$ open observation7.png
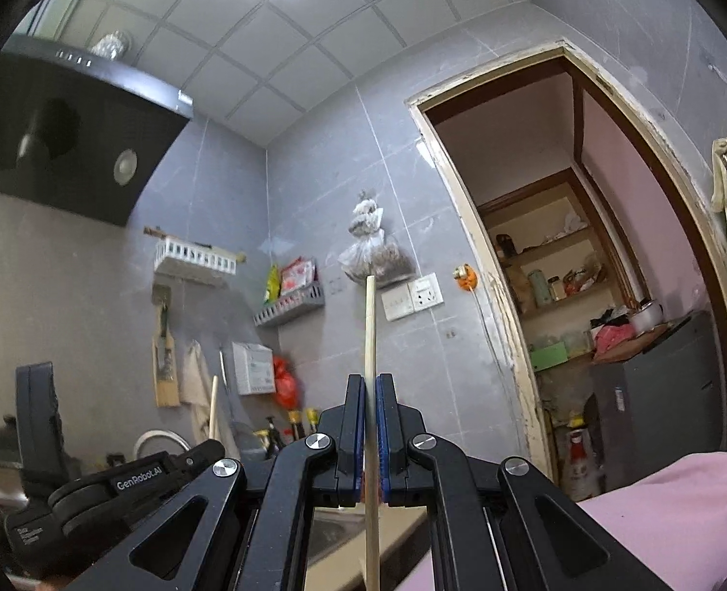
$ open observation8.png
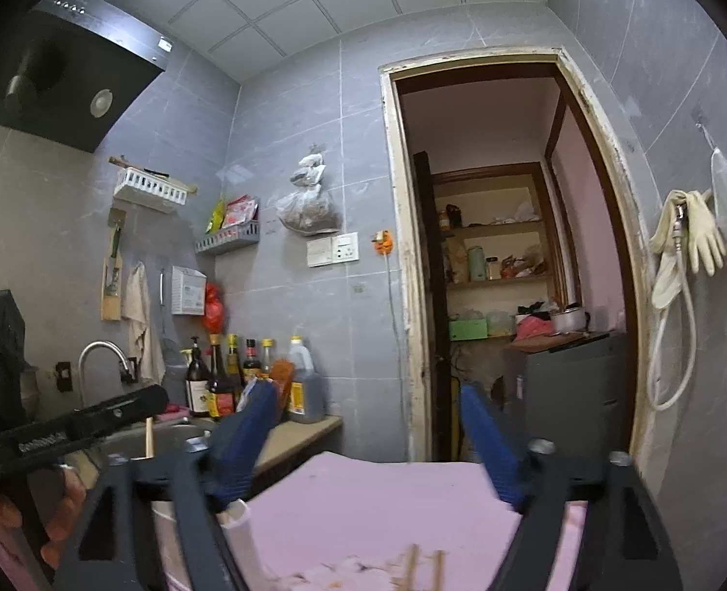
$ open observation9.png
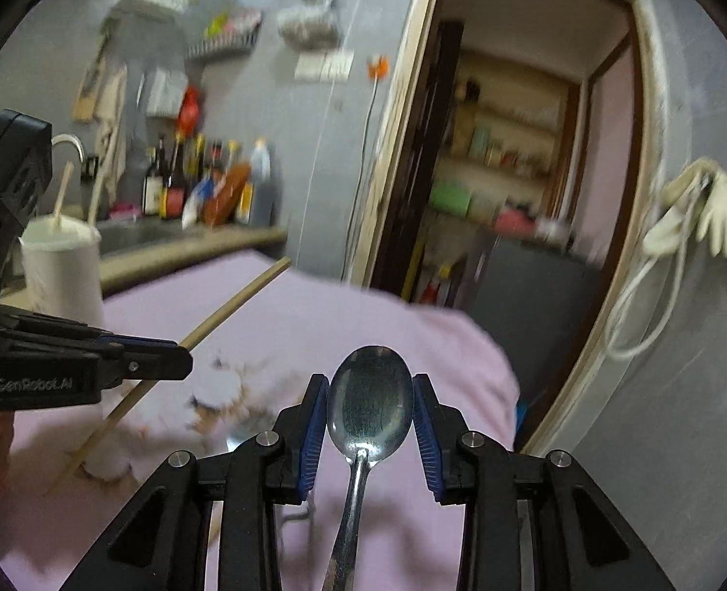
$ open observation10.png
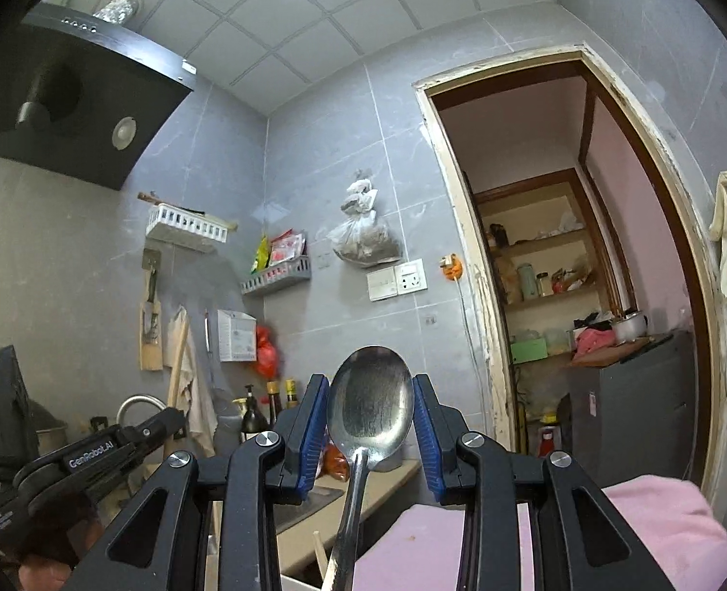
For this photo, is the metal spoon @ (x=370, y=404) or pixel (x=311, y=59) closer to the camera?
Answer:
metal spoon @ (x=370, y=404)
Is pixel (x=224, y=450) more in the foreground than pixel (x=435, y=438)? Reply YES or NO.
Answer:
NO.
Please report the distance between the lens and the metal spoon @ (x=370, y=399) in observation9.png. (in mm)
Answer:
111
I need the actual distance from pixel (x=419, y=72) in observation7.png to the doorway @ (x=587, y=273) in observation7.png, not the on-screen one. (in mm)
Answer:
1602
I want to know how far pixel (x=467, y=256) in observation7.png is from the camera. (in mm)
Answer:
754
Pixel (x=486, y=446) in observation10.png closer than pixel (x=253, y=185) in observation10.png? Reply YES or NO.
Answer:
YES.
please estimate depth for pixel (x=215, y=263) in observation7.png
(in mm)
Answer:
808
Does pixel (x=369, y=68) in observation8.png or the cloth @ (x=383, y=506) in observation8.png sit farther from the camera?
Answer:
pixel (x=369, y=68) in observation8.png
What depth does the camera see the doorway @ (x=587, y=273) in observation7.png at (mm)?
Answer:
1585
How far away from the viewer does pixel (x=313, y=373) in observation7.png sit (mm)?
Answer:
963
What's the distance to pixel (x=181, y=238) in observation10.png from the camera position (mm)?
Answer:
763
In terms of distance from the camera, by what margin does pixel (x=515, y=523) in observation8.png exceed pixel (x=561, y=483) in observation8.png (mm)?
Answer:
191
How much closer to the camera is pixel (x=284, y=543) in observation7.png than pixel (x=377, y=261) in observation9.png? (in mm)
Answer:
814
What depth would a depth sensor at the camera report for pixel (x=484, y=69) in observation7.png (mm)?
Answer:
810
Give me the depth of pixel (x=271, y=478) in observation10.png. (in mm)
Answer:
68
